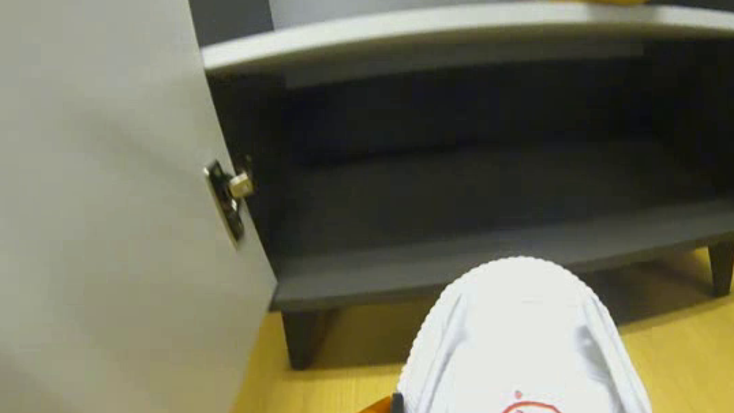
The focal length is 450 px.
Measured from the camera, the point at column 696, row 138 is 39 cm away.
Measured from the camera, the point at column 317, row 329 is 45 cm away.
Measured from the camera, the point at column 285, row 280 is 35 cm away.
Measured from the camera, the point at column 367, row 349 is 42 cm away.
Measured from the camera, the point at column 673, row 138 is 44 cm away.
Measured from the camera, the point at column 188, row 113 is 24 cm away.
